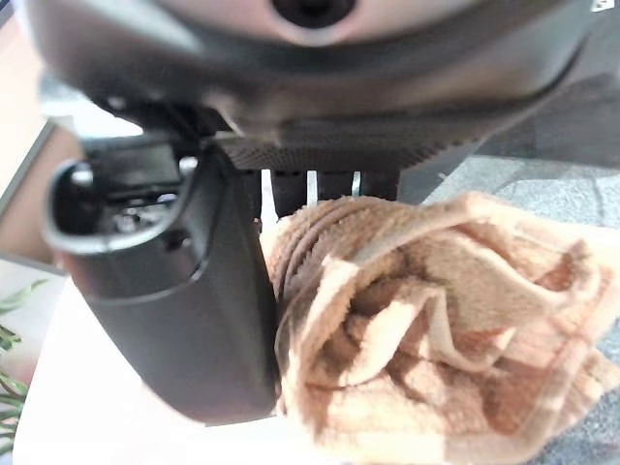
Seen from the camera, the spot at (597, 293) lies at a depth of 3 in.
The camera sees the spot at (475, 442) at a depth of 3 in.
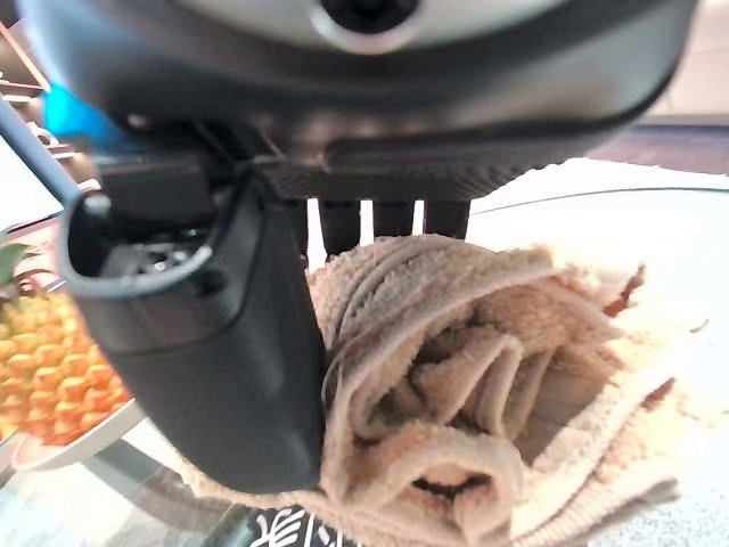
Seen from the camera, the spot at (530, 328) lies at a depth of 3 in.
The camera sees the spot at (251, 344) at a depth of 2 in.
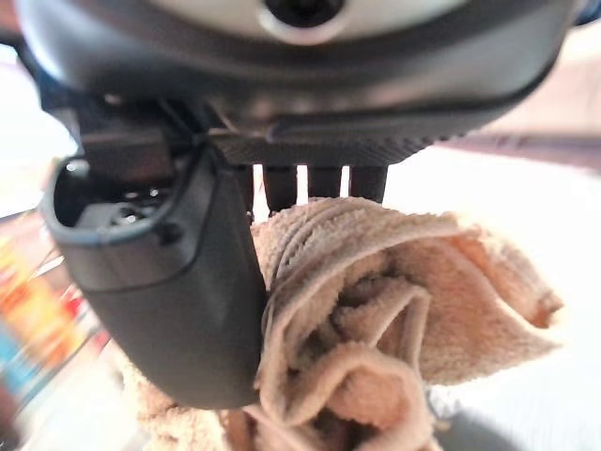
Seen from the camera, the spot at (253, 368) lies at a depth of 3 in.
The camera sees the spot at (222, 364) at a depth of 3 in.
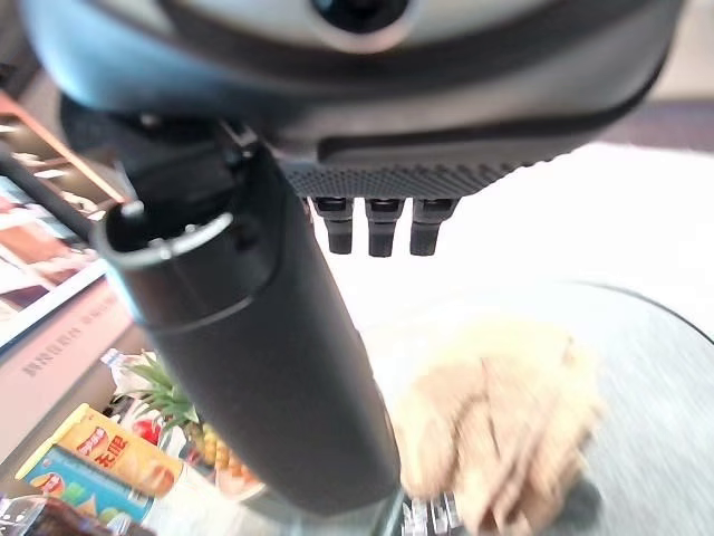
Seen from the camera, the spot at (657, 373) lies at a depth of 10 in.
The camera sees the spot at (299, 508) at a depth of 4 in.
